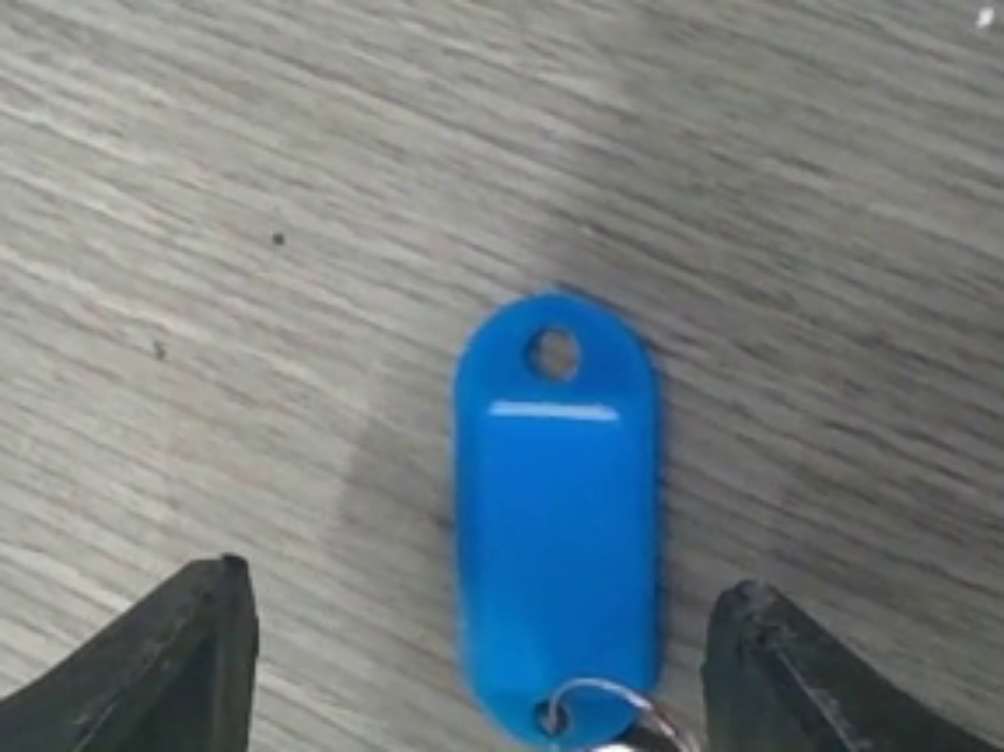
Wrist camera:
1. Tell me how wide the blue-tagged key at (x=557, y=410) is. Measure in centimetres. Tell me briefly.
The real width of the blue-tagged key at (x=557, y=410) is roughly 2.2 cm.
